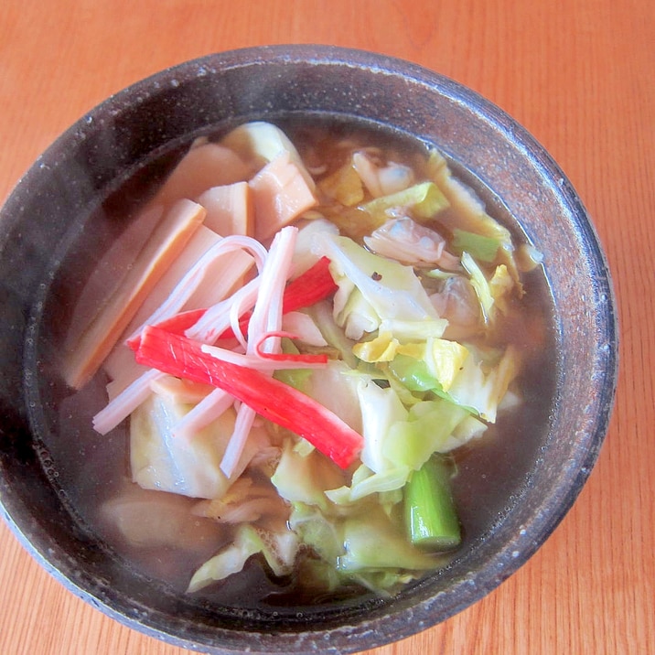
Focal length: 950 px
The width of the green onion piece seen at (432, 508) is 14 millimetres.
The longest measurement of the imitation crab stick seen at (252, 392) is around 74 millimetres.
